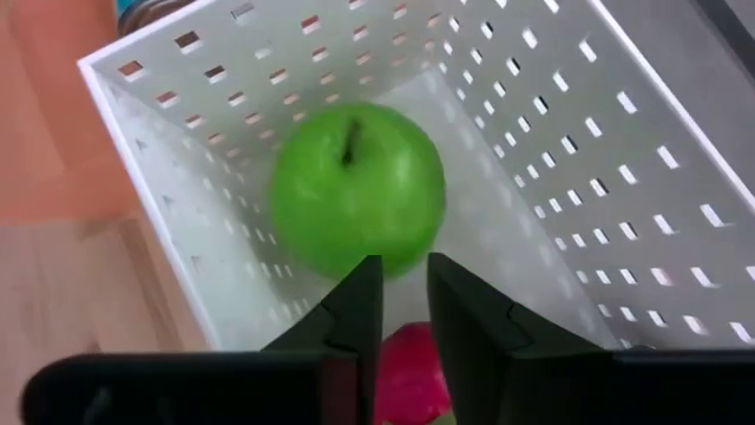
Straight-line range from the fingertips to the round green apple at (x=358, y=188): 45 mm.
